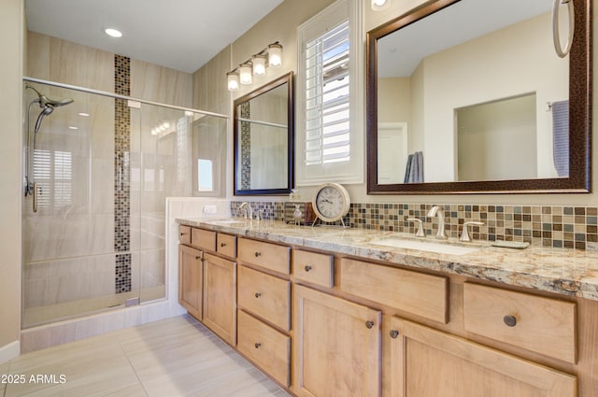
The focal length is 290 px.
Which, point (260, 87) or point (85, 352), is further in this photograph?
point (260, 87)

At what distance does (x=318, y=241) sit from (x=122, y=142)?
8.52 feet

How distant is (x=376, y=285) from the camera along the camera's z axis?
1.07 m

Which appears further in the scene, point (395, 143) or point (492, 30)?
point (395, 143)

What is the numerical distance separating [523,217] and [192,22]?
2919 millimetres

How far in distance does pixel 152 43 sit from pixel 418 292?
11.2 ft

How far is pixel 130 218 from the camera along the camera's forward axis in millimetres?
2891

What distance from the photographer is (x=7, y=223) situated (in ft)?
6.30

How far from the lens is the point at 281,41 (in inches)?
96.6

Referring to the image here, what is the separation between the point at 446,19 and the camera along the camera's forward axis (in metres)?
1.44

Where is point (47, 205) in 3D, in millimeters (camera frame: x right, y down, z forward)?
(-2151, 64, 2512)

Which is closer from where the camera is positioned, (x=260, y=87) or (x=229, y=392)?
(x=229, y=392)

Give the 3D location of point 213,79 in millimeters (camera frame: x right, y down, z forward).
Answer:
(-982, -1363, 3377)

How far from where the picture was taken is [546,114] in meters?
1.14

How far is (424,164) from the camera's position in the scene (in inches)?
60.0

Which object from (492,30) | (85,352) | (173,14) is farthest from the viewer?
(173,14)

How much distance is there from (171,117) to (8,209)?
151cm

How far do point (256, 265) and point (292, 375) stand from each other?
573 mm

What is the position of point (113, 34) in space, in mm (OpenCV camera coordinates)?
(-1807, -1602, 2865)

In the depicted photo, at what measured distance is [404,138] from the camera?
5.27 feet

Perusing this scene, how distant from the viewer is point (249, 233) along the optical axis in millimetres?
1685

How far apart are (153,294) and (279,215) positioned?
1422mm

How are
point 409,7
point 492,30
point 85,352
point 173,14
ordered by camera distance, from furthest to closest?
point 173,14
point 85,352
point 409,7
point 492,30
